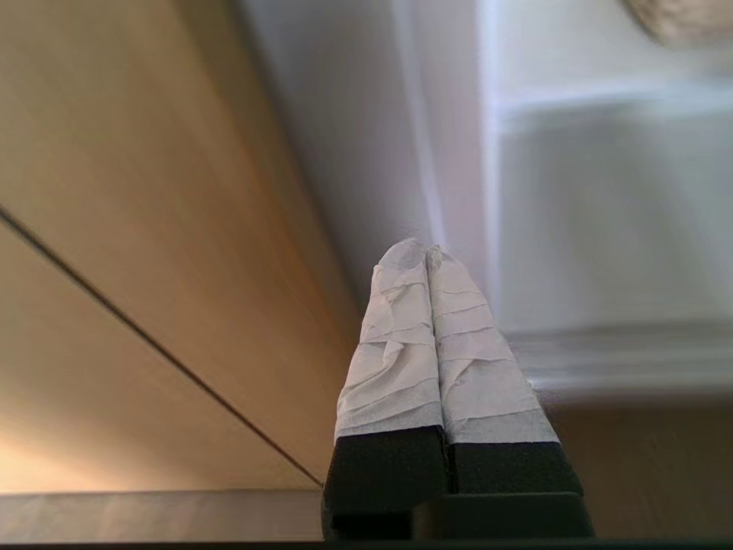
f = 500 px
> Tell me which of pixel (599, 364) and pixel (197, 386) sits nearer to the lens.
pixel (197, 386)
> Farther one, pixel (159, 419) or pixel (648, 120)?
pixel (648, 120)
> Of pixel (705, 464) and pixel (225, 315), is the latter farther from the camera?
no
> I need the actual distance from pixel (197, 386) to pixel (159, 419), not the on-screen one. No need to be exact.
112 millimeters
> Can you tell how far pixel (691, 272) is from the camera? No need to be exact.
822 millimeters
